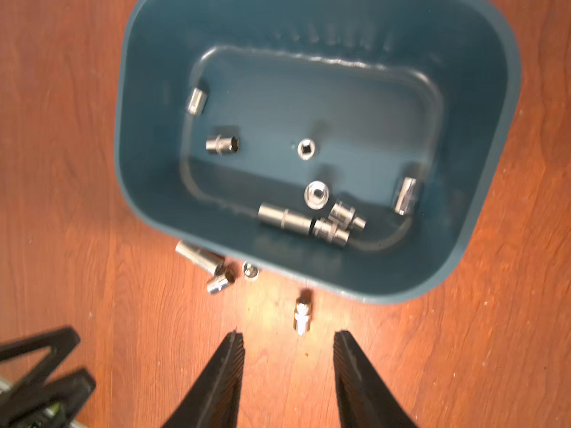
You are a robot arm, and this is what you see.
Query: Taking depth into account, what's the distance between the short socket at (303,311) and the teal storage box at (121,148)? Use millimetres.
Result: 194
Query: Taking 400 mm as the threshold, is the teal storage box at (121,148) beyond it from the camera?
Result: No.
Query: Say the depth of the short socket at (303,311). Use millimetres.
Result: 216
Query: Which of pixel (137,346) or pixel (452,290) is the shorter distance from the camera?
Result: pixel (452,290)
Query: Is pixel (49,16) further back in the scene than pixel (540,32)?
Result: Yes.
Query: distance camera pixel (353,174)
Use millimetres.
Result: 198
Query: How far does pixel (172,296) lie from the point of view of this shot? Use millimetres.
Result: 275
